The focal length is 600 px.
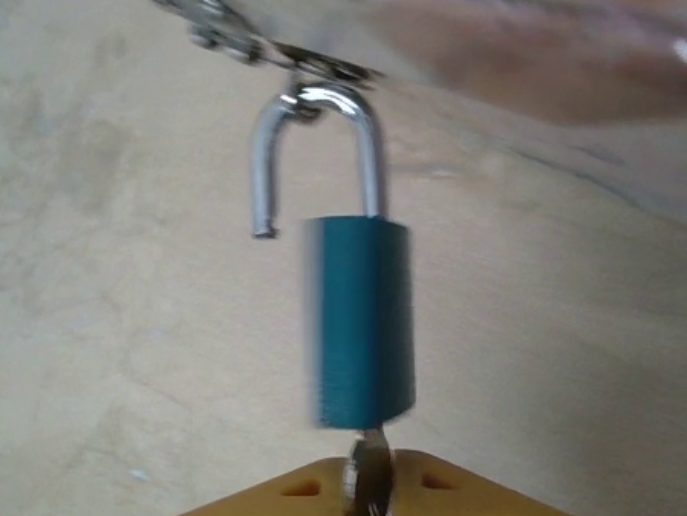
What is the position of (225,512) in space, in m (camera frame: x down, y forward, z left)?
(0.031, 0.073, 0.014)

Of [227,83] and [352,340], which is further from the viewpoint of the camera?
[227,83]

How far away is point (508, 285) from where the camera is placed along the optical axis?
0.123 metres

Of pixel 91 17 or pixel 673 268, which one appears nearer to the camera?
pixel 673 268

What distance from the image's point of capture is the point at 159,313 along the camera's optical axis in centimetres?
21.2

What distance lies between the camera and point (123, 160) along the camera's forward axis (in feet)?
0.823

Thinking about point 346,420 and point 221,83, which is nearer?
point 346,420

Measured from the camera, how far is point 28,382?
0.911 feet

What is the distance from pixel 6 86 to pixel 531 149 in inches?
14.10

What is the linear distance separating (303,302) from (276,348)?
0.62 inches

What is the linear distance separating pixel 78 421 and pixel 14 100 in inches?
8.57

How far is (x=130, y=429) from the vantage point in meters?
0.212

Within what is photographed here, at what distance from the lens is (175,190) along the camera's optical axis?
0.718 ft

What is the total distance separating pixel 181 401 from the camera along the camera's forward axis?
0.636 feet

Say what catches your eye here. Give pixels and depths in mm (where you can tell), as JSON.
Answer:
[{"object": "shackle", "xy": [319, 104]}, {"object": "padlock", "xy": [361, 323], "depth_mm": 76}, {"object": "key", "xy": [371, 490], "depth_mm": 80}]

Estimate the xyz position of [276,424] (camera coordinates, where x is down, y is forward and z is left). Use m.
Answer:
(0.045, 0.163, 0.018)

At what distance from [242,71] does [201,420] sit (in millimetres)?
115

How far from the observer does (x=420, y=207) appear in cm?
14.3
